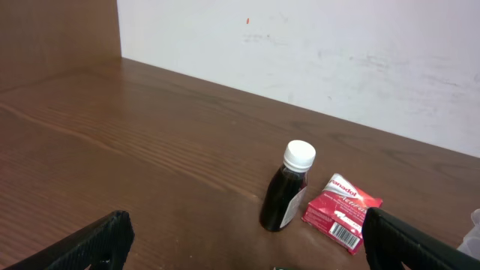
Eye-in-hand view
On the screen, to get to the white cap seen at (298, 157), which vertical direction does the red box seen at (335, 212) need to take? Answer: Up
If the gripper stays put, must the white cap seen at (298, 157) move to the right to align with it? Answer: No
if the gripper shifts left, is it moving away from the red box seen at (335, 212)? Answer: Yes
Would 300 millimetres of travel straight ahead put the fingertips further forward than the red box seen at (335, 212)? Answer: Yes
